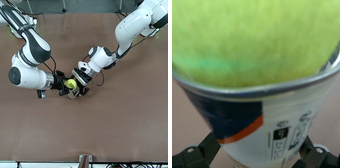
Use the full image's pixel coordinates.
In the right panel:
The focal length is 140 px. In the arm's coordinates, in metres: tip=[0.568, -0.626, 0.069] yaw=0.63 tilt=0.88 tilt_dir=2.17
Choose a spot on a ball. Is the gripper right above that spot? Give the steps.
Ball: pixel (248, 38)
Going straight down, the gripper lands at: (259, 136)
Offset right in the image ≈ -0.006 m
Offset up in the image ≈ 0.037 m
Image right, in the arm's axes = (cos(yaw), sin(yaw)) = (cos(0.63), sin(0.63)) = (0.808, 0.589)
Image up, in the arm's axes = (-sin(yaw), cos(yaw)) = (-0.589, 0.808)
Move = offset right × image right + offset up × image up = -0.006 × (0.808, 0.589) + 0.037 × (-0.589, 0.808) = (-0.027, 0.026) m
Goal = tip + move = (0.568, -0.626) + (-0.027, 0.026) = (0.541, -0.600) m
Length of the move = √((-0.027)² + 0.026²) = 0.037 m
Lined up (within 0.02 m)? 0.037 ≥ 0.02, so no
